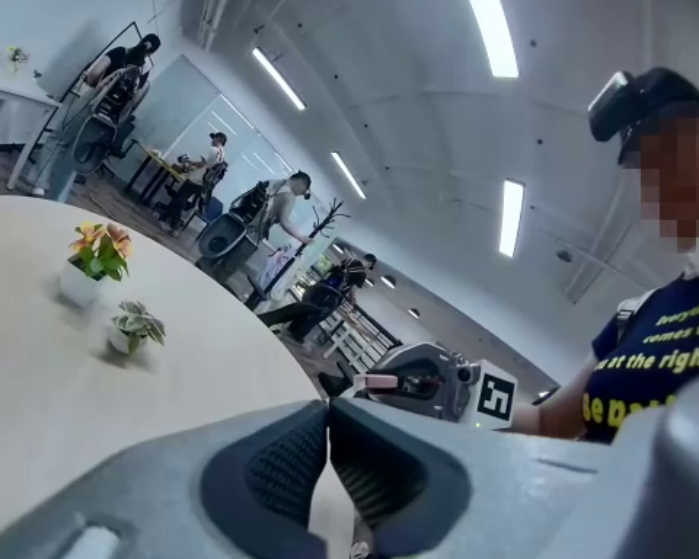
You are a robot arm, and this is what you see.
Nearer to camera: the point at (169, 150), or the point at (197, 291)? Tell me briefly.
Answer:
Should be the point at (197, 291).
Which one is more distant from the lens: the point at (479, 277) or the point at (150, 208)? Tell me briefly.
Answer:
the point at (479, 277)
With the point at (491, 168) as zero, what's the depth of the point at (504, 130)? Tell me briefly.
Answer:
-2.0 ft.
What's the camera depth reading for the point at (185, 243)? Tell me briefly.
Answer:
Estimated at 9.3 ft.
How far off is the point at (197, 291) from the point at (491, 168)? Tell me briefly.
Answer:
Estimated: 12.2 ft.
